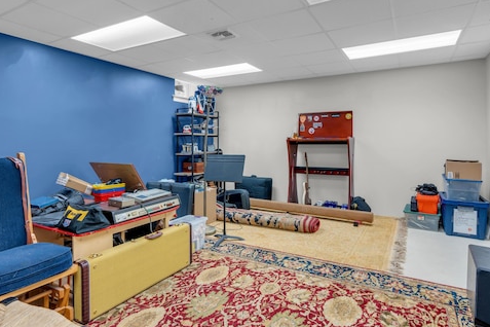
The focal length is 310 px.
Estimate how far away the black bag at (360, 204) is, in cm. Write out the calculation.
Edge pixels: (350, 207), (370, 207)
Actual size ≈ 34.2 cm
Apparent size = 370 − 350 = 20 px
Depth = focal length × actual size / apparent size = 310 × 34.2 / 20 = 530.1 cm
